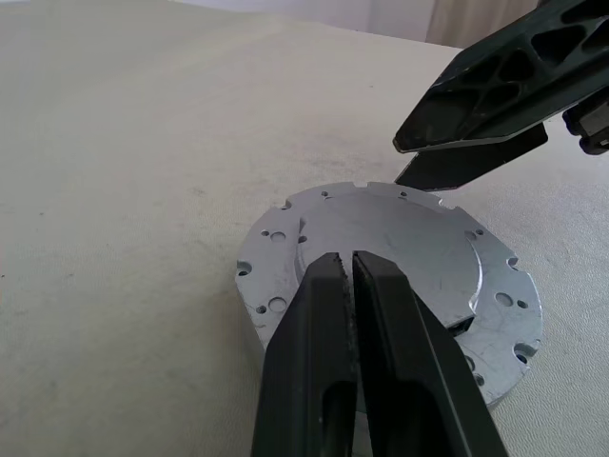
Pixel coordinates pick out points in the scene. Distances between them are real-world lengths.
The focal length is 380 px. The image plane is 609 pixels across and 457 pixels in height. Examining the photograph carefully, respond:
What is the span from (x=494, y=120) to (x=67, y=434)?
15.0 centimetres

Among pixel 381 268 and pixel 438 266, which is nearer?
pixel 381 268

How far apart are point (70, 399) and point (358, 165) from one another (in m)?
0.18

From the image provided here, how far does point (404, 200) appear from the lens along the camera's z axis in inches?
5.46

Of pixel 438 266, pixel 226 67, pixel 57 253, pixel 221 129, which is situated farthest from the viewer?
pixel 226 67

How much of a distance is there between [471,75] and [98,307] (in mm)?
149

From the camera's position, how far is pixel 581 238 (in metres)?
0.20

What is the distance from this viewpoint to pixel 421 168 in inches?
6.22

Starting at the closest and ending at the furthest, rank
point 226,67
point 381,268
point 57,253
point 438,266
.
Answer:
point 381,268, point 438,266, point 57,253, point 226,67

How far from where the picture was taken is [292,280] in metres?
0.11

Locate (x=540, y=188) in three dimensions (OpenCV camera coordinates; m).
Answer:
(0.143, -0.026, 0.225)

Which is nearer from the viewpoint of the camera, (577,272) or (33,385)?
(33,385)

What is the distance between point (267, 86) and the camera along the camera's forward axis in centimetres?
32.7

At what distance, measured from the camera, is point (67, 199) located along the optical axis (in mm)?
192

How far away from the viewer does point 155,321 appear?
139 millimetres

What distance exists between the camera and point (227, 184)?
0.687 feet

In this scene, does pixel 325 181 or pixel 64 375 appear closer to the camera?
pixel 64 375

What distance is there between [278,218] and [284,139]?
13.0 centimetres

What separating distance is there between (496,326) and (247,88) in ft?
0.93

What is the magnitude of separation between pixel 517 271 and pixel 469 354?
0.04 meters

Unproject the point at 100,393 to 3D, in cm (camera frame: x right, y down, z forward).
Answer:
(-6.5, 5.2, 11.9)

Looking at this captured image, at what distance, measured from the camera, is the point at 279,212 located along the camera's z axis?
14.0 centimetres

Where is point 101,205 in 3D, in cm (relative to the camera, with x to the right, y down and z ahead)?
(-10.3, -1.4, 18.9)
